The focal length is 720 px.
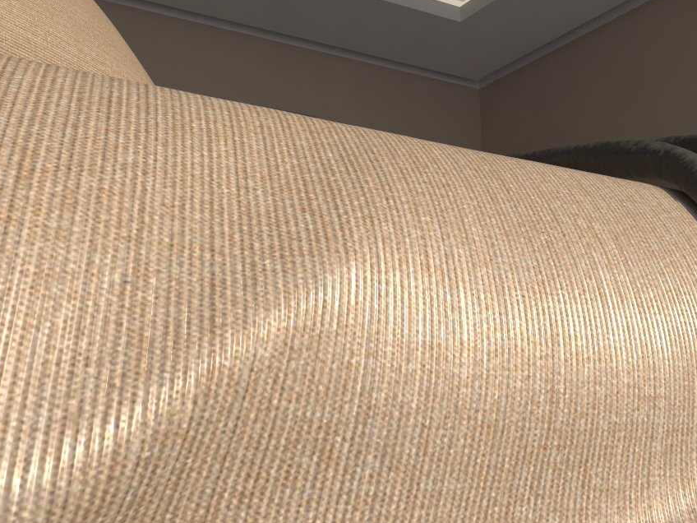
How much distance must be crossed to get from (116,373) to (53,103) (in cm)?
11

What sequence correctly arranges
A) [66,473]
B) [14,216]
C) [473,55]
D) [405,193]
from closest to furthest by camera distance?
[66,473] < [14,216] < [405,193] < [473,55]

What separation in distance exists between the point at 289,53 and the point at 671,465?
4045 mm

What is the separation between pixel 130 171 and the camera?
250 mm

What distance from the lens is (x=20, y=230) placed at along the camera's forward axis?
0.71ft

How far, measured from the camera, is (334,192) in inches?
11.1

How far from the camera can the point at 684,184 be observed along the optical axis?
41 cm

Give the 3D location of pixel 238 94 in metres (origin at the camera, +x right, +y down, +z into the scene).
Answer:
(-0.58, -0.90, 3.95)

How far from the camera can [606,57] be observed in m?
3.75

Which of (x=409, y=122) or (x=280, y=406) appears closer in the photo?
(x=280, y=406)

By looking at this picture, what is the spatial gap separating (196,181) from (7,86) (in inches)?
2.8

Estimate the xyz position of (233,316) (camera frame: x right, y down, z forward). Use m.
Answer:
(-0.03, 0.02, 0.23)

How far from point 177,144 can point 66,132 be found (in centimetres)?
4

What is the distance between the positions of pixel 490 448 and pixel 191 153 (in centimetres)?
16

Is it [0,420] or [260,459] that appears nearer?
[0,420]

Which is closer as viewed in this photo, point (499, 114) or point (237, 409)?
point (237, 409)

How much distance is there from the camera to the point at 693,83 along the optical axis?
329cm

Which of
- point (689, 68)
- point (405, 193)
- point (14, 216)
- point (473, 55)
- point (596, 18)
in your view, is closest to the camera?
point (14, 216)

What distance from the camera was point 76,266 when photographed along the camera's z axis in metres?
0.22

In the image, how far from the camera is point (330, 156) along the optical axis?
1.00ft

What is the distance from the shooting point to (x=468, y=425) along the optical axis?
264mm

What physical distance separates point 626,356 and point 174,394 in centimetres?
19

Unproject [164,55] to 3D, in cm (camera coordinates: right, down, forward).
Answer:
(-94, -106, 383)
